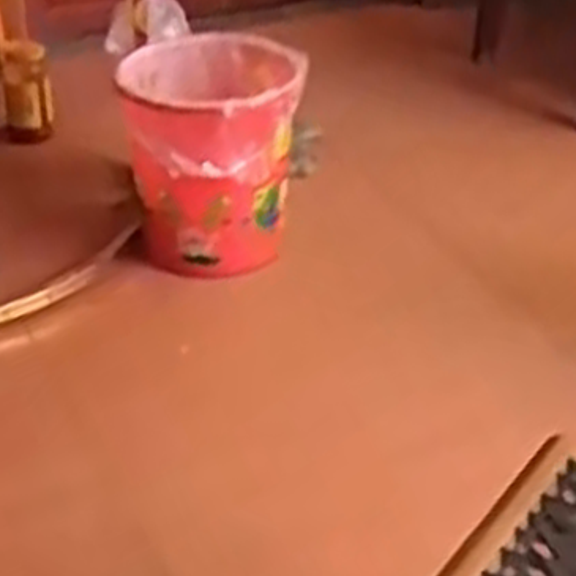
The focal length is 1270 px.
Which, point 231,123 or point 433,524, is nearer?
point 433,524

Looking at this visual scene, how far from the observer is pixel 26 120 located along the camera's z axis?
76.82 inches

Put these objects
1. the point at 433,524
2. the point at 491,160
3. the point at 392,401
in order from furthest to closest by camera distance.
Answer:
the point at 491,160 > the point at 392,401 > the point at 433,524

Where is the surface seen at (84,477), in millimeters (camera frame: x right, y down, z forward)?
(-215, 200, 1328)

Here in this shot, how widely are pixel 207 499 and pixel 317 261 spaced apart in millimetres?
433

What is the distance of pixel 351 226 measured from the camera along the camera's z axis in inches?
66.84

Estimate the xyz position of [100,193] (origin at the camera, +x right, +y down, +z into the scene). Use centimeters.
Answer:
(-27.1, -13.6, 182.2)

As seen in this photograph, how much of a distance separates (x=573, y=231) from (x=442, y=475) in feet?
1.81

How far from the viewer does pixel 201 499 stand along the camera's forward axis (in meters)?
1.31

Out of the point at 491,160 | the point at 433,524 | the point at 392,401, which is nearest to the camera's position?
the point at 433,524

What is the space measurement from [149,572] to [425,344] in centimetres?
45.2

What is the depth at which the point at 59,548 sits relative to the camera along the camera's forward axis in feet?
4.03

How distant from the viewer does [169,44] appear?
169.3 centimetres

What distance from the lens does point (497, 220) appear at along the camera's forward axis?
1.78 m

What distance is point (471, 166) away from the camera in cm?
194.8

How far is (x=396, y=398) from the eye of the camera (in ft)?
4.71

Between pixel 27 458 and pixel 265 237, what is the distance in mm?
471

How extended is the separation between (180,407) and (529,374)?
39.6 centimetres

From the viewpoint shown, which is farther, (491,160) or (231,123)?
(491,160)

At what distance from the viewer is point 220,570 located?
1222 millimetres

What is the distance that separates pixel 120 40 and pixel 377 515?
843mm

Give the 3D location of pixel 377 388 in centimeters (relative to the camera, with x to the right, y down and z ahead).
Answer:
(10.3, 11.6, 144.9)
